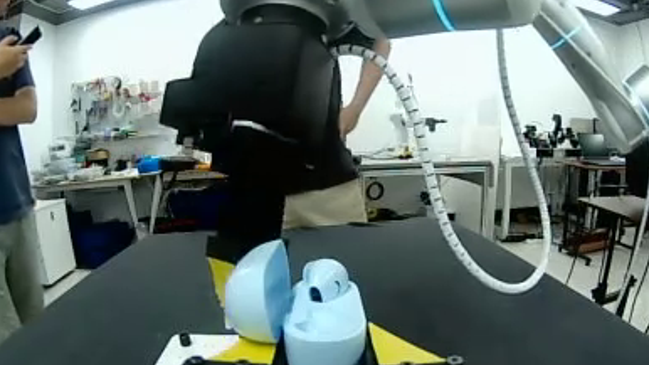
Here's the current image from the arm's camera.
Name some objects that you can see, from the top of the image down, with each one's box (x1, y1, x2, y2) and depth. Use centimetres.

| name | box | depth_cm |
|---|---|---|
| computer monitor | [578, 133, 610, 158] | 230.6 |
| white cabinet | [34, 198, 76, 286] | 211.5 |

